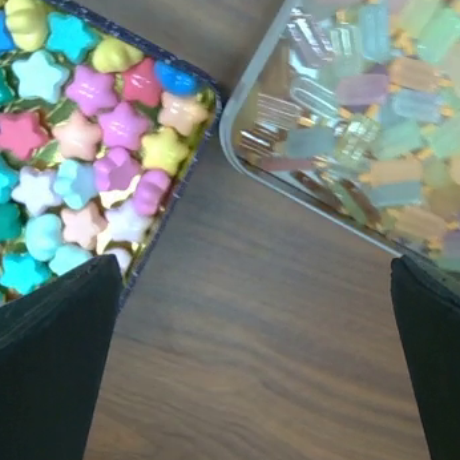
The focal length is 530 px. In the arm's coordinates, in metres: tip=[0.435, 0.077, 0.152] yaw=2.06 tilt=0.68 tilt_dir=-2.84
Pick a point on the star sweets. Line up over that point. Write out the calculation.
Star sweets: at (23, 140)
Spot straight below the gripper: (218, 182)
Offset right in the picture ≈ -0.092 m
Offset up in the picture ≈ 0.025 m
Picture right, in the arm's axes = (cos(yaw), sin(yaw)) = (cos(2.06), sin(2.06)) = (-0.470, 0.883)
Picture up, in the arm's axes = (-sin(yaw), cos(yaw)) = (-0.883, -0.470)
Move = offset right × picture right + offset up × picture up = -0.092 × (-0.470, 0.883) + 0.025 × (-0.883, -0.470) = (0.021, -0.093) m
New position = tip + move = (0.435, 0.077) + (0.021, -0.093) = (0.456, -0.016) m
Distance to move = √(0.021² + (-0.093)²) = 0.095 m
Lined up before the move (within 0.02 m)? 0.095 ≥ 0.02, so no
